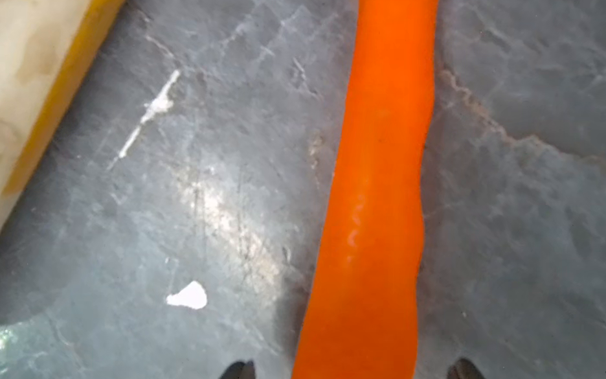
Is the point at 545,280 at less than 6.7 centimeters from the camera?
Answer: No
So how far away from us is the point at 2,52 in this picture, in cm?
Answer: 9.0 centimeters
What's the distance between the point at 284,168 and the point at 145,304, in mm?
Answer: 50 millimeters
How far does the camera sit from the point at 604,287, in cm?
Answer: 9.8 centimeters
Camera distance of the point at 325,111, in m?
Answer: 0.102 meters
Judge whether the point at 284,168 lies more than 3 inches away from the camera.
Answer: Yes
